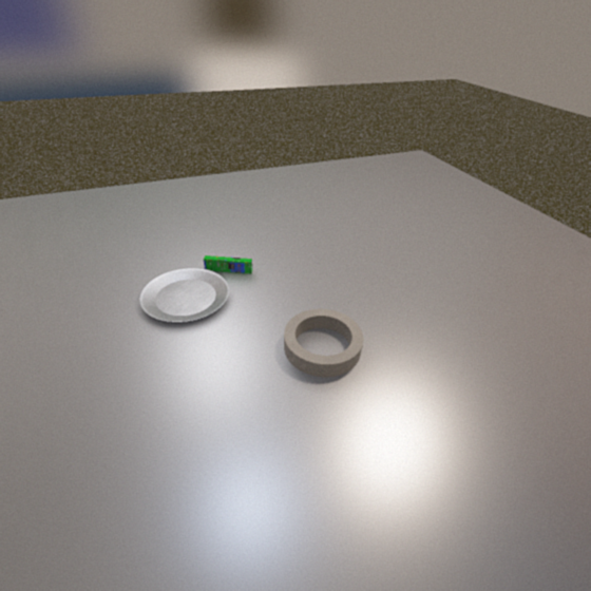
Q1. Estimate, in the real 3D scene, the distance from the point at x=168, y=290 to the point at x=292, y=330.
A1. 22.4 cm

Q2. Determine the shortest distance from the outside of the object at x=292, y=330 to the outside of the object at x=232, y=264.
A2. 14.7 cm

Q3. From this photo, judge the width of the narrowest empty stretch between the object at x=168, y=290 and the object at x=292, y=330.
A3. 11.0 cm

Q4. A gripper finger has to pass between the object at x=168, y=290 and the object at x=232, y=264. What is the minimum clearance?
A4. 0.8 cm

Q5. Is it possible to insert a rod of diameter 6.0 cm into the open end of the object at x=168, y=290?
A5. yep

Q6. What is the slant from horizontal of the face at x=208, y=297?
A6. 1°

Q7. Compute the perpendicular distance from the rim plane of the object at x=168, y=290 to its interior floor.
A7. 0.7 cm

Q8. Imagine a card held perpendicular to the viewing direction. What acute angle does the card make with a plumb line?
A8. 38°

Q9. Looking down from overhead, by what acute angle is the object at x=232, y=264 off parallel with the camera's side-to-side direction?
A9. 5°

